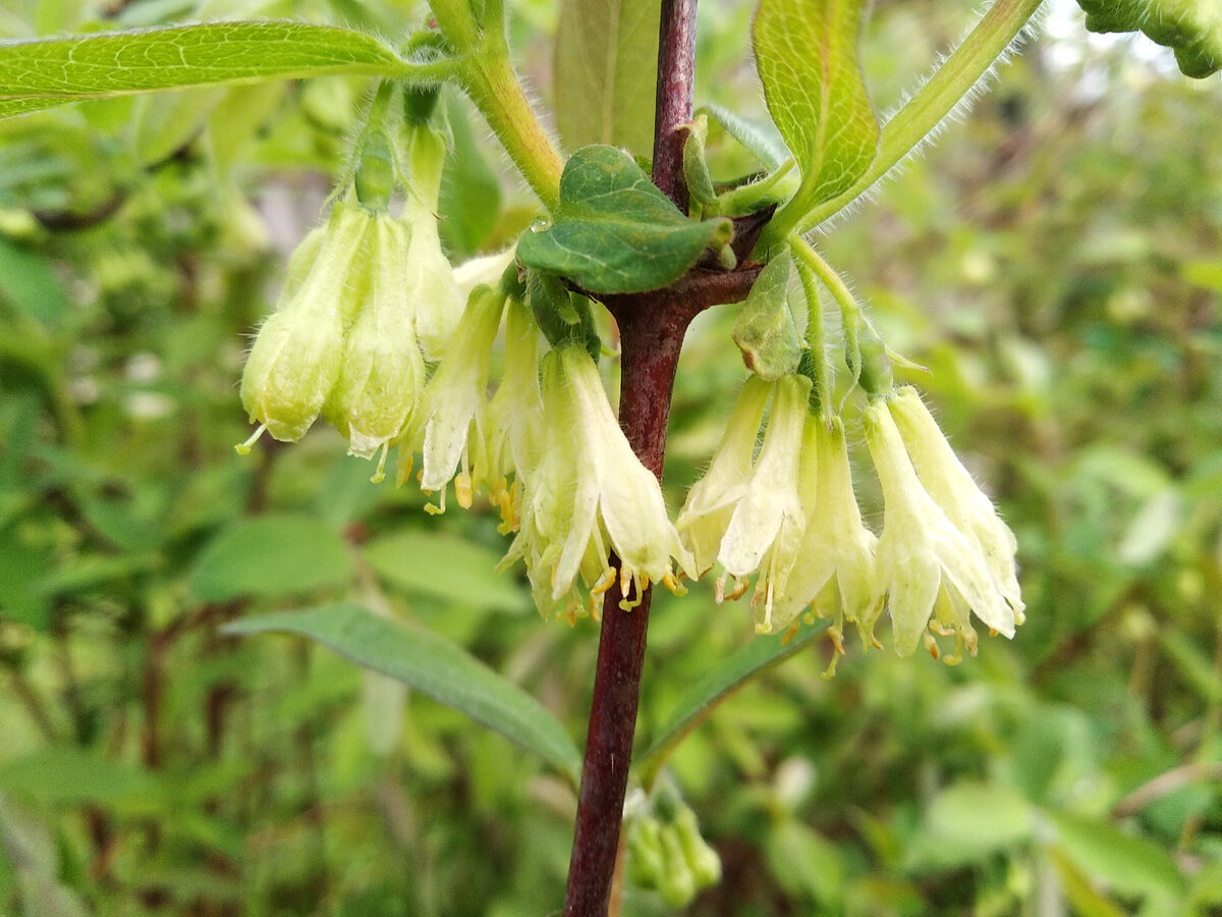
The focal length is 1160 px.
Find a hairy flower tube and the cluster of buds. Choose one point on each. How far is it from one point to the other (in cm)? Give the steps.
Hairy flower tube: at (591, 497), depth: about 6.6 cm
Cluster of buds: at (360, 310), depth: about 7.0 cm
Gap across the image: about 1.8 cm
Depth gap = 7.0 - 6.6 = 0.4 cm
Total distance = sqrt(gap across the image^2 + depth gap^2) = sqrt(1.8^2 + 0.4^2) = 1.8 cm
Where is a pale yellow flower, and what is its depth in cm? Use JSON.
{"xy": [928, 554], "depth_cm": 7.0}
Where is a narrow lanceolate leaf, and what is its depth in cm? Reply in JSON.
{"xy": [429, 672], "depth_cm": 8.0}
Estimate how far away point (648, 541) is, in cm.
6.6
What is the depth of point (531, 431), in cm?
7.3
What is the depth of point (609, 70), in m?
0.079
